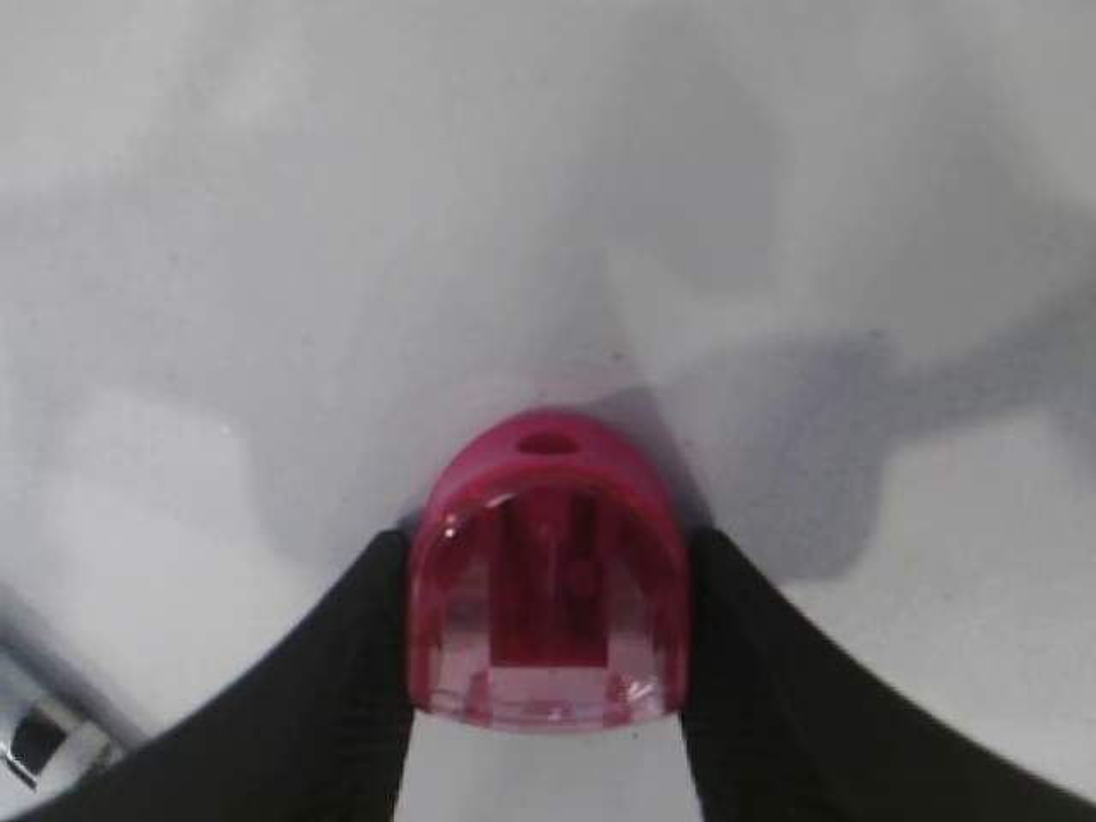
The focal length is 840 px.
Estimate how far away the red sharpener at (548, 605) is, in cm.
10.8
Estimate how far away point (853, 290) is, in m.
0.10
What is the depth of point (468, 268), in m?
0.11
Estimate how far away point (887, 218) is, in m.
0.10
